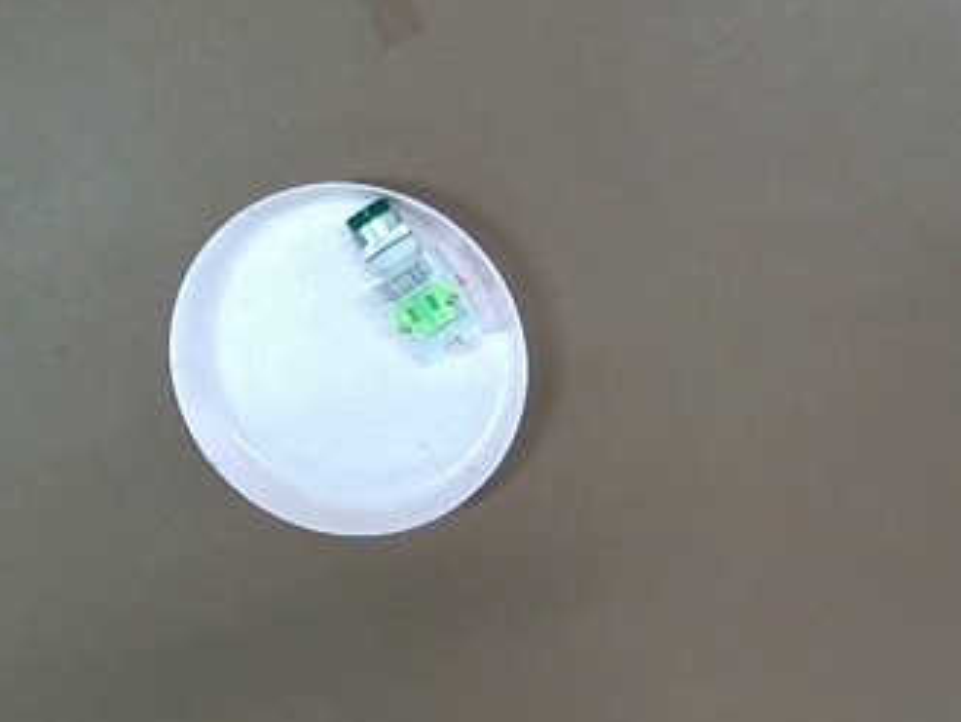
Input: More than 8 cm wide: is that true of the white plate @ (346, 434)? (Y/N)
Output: Y
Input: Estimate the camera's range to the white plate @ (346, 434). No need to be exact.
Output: 61 cm
